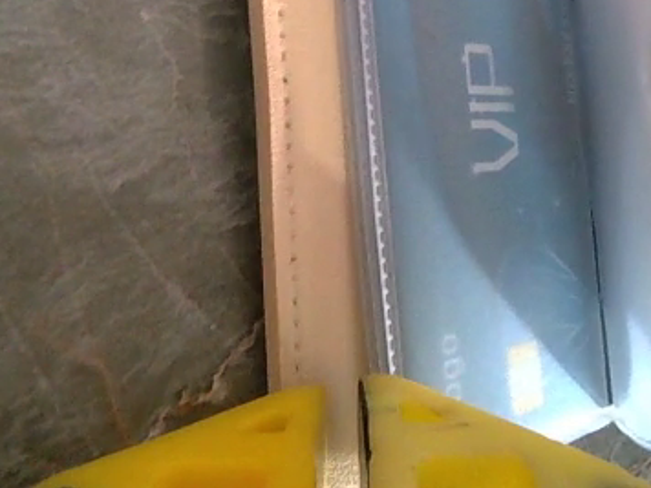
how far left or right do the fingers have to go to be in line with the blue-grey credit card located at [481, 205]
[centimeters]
2.1 cm to the right.

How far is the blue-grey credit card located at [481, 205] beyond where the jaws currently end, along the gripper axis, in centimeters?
Approximately 2.7 cm.

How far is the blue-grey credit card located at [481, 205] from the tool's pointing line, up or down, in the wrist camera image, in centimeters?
1.6 cm up.

